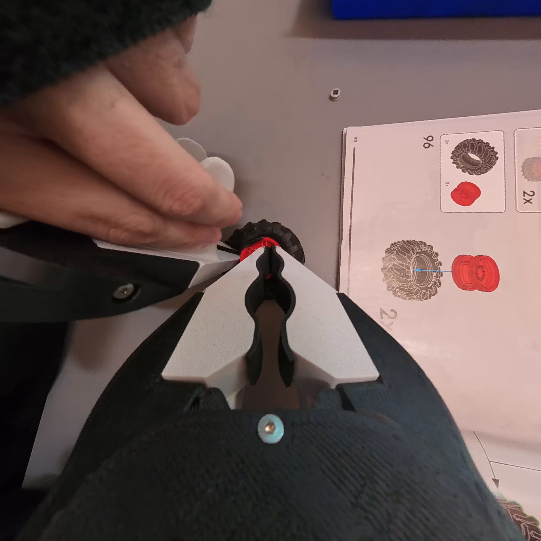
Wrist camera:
How far into the scene is pixel x=327, y=116, counting from the camera? In centimeters, please.
Pixel x=327, y=116 sits about 17.6 centimetres away.
farther from camera: pixel x=152, y=213 than pixel x=458, y=252? Write 1 for yes and 0 for no.
0
What's the distance to pixel x=407, y=147 from the camera position? In centimeters, please.
I'd estimate 15.7 centimetres.
